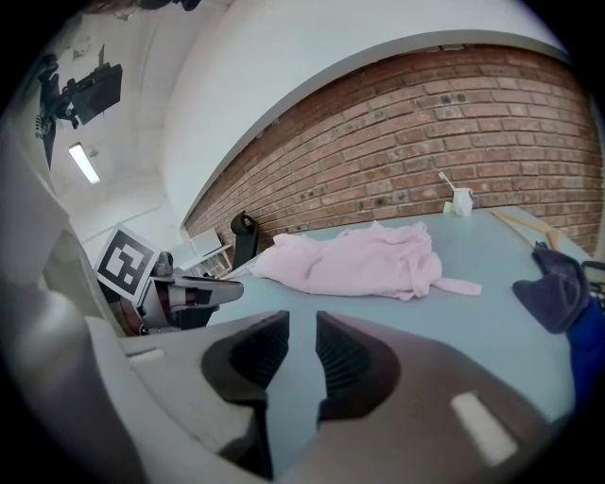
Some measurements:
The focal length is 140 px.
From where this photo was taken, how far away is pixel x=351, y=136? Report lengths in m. It's roughly 0.530 m from the lens.
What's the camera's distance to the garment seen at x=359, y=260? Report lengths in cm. It's about 30.0 cm away.
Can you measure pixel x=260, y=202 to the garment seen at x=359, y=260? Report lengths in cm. ~90.8 cm
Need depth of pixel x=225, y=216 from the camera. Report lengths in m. 1.414 m.
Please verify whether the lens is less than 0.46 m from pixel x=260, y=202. No.
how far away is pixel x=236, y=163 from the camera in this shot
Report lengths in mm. 989 mm from the camera.
